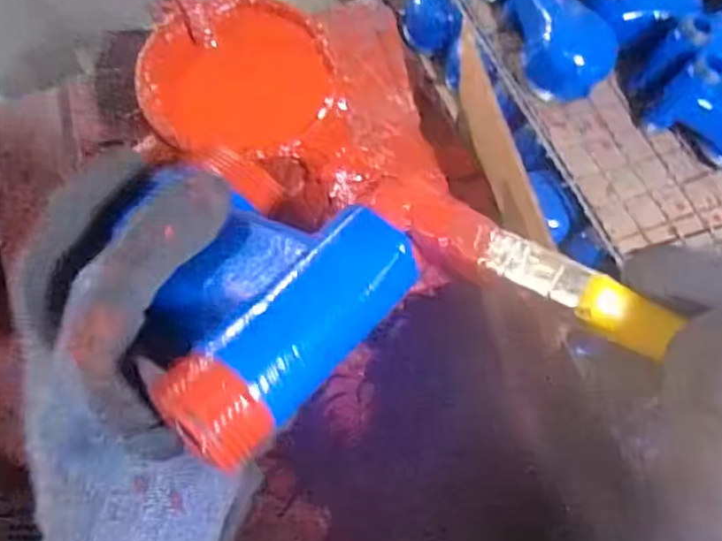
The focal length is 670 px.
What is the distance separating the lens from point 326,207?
465 millimetres

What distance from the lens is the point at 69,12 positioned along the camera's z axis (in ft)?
3.225

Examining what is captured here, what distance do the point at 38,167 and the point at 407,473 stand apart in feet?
1.521

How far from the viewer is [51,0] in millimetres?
954

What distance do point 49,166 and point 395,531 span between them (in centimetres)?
48.7

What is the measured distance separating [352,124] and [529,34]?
10.37 inches

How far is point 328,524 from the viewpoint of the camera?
69.7cm

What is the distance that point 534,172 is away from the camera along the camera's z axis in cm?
69.5

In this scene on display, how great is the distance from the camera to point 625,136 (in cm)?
68.3

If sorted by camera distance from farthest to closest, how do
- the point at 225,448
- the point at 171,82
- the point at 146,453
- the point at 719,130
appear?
the point at 719,130 → the point at 171,82 → the point at 146,453 → the point at 225,448

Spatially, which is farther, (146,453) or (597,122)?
(597,122)

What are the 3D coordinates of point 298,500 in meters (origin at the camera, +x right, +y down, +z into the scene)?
(-0.065, 0.238, 0.699)

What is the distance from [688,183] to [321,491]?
0.484 metres

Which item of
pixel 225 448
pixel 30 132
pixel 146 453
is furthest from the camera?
pixel 30 132

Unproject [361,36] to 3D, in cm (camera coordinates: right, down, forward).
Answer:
(0.0, -20.3, 57.1)

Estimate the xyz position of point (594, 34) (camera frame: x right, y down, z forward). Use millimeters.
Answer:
(226, -229, 650)

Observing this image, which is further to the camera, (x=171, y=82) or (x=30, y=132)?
(x=30, y=132)

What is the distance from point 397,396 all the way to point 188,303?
20.34 inches

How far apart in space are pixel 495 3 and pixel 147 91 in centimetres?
43.5

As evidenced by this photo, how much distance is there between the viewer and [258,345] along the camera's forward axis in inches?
6.97

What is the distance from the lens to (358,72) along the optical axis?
0.559 m

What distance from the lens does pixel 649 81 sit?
67.8 centimetres

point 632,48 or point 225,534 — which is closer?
point 225,534
